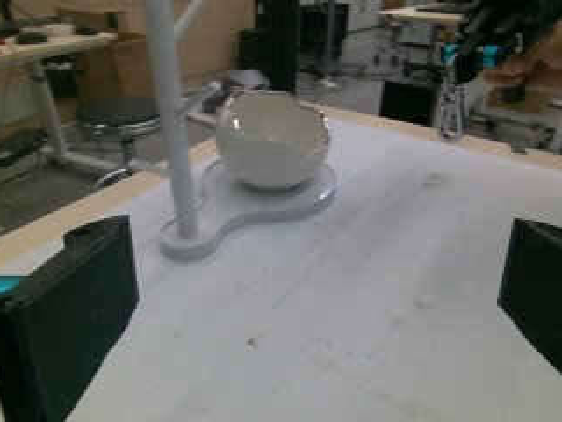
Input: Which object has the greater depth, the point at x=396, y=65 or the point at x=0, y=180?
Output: point at x=396, y=65
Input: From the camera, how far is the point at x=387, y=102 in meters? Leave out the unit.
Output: 2.20
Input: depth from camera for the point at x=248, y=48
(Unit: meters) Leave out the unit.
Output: 3.10
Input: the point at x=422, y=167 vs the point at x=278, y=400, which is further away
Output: point at x=422, y=167
